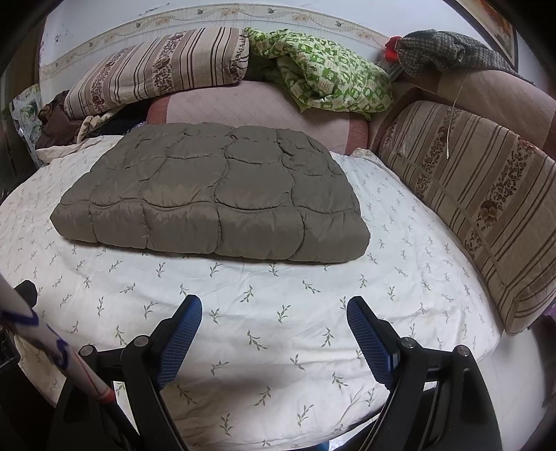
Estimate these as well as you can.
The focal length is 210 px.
true distance the sheet at (399,243) to the point at (320,235)	20 centimetres
farther object (the point at (440,215) | the point at (320,235))	the point at (440,215)
the sheet at (399,243) depth value	36 centimetres
estimated depth of the point at (340,404)	17 centimetres
depth to the point at (291,88)	55 centimetres
the point at (327,156) depth (from camera)	41 centimetres
the point at (262,349) depth (from camera)	20 centimetres
the point at (438,315) range from camera	23 centimetres
